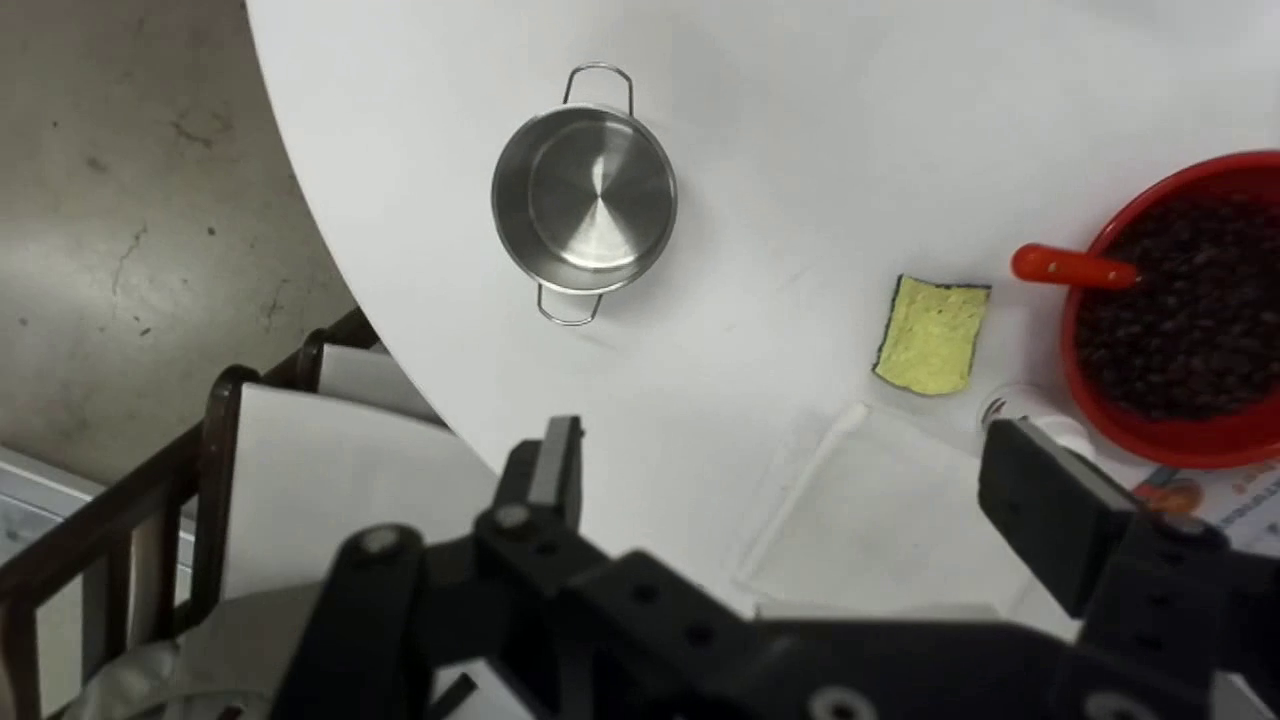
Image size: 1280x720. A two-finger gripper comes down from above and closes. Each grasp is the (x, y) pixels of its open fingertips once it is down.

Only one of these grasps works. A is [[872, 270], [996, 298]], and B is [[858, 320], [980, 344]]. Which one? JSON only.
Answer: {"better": "B", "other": "blocked"}

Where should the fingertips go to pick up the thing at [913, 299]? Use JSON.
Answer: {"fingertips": [[859, 304], [980, 349]]}

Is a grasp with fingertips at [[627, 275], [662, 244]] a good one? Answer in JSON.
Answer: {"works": false, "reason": "too_narrow"}

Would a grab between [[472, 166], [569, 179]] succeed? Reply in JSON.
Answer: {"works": true}

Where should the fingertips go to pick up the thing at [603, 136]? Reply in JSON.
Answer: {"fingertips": [[471, 169], [580, 192]]}

